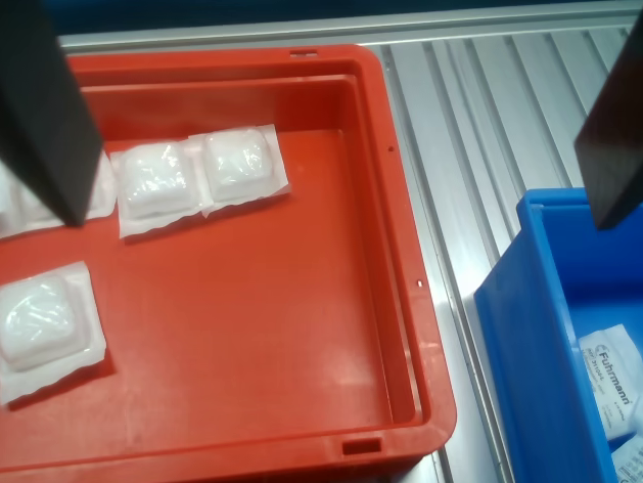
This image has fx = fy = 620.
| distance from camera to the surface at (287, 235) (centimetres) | 48.2 |
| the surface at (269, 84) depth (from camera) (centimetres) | 47.5 |
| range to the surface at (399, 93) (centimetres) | 55.9 |
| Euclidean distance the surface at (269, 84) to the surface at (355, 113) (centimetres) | 6.9 |
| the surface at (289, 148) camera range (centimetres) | 51.9 |
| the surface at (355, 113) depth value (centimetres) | 47.6 |
